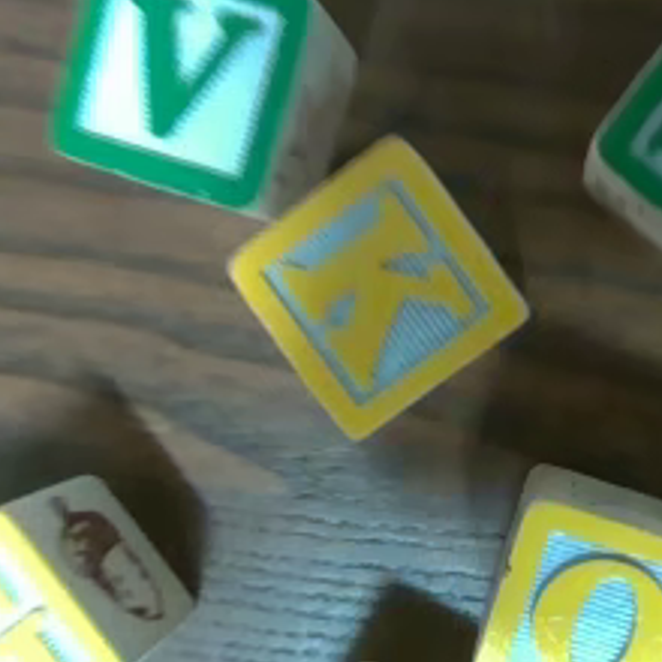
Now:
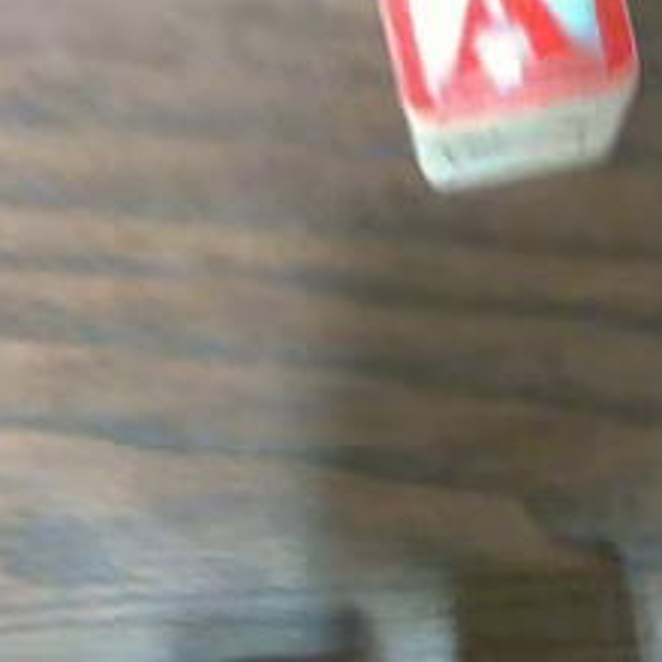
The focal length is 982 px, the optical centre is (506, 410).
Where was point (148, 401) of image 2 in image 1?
out of view
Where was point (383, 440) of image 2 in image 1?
out of view
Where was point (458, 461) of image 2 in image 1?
out of view
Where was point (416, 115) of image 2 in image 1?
out of view
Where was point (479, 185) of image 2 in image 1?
out of view
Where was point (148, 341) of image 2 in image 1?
out of view
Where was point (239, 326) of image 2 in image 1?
out of view
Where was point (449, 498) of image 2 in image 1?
out of view
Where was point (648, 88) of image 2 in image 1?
out of view
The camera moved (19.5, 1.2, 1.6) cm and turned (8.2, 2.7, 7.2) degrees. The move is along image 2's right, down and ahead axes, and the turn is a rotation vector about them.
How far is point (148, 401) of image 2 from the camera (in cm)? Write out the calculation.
Match in image 1: out of view, so can't triangulate
Estimated depth: about 14.7 cm
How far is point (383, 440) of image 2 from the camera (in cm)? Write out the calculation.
Match in image 1: out of view, so can't triangulate
Estimated depth: about 14.8 cm
